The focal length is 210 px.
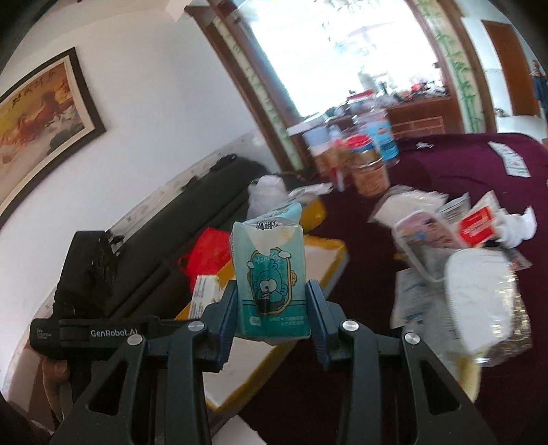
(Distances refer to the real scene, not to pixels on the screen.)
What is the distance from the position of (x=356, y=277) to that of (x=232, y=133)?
165.9cm

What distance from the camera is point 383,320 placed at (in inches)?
8.10

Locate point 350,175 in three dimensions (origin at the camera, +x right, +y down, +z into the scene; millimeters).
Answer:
(195, -138, 495)

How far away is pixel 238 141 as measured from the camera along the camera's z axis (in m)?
1.67

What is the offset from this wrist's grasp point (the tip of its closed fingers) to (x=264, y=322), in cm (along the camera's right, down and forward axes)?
(-0.6, 1.2, -2.5)

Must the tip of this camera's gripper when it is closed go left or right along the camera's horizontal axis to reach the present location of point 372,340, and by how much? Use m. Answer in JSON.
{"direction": "right", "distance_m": 0.037}

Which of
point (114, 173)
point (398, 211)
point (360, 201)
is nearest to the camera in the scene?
point (398, 211)

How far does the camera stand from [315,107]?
4.706 feet

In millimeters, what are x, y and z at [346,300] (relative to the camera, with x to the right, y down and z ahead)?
(98, 93, 258)

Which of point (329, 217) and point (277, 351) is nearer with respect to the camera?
point (277, 351)

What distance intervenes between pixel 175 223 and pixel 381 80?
5.168ft

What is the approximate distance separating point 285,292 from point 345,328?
40 millimetres

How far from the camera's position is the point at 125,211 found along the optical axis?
43.83 inches

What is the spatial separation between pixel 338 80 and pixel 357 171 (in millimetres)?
1257

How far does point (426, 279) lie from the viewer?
0.18m

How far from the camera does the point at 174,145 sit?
4.309ft

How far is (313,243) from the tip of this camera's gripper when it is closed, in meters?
0.23

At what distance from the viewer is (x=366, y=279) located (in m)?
0.27

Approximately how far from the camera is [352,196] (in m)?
0.47

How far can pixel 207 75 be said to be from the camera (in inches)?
53.07

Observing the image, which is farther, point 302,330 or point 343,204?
point 343,204

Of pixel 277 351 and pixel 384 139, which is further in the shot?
pixel 384 139

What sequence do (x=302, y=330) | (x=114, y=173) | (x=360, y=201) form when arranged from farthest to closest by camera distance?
1. (x=114, y=173)
2. (x=360, y=201)
3. (x=302, y=330)

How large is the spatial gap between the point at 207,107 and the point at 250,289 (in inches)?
68.18

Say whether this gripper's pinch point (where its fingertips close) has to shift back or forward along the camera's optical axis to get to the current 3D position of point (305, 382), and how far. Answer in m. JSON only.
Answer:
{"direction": "forward", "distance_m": 0.056}

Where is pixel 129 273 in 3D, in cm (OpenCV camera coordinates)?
(-77.6, 23.7, 93.8)

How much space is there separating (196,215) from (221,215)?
165mm
